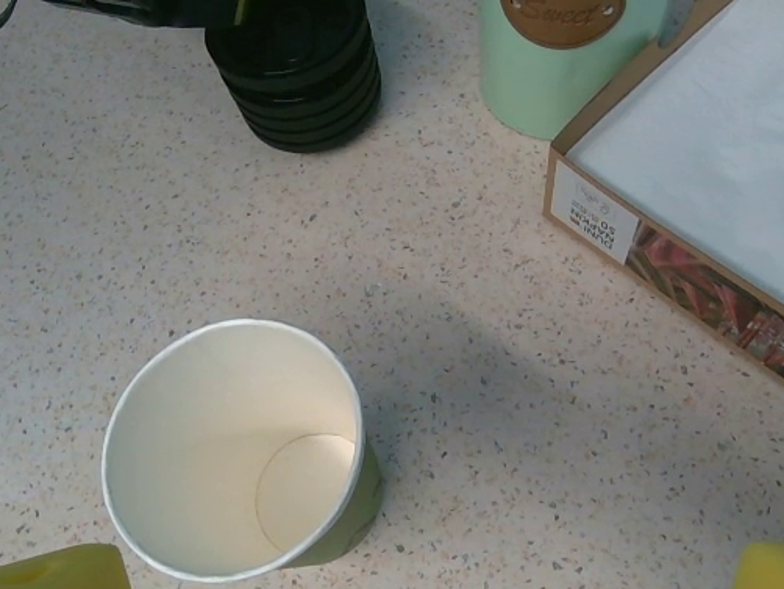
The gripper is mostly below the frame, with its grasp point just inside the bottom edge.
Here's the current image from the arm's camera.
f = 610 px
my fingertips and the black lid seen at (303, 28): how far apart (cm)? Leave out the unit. 35.5
